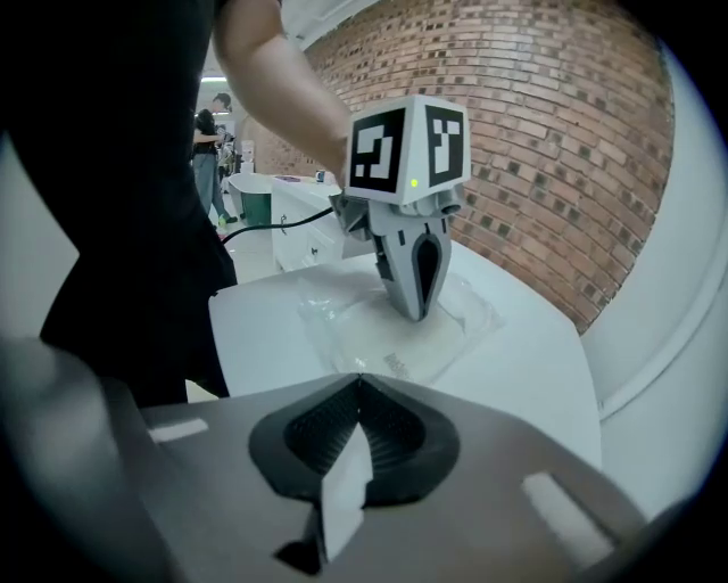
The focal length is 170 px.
(1) Of the two, the bag and the spot at pixel (329, 274), which is closest to the camera?
Solution: the bag
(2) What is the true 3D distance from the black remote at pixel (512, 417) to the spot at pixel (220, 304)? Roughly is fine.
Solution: black remote not found
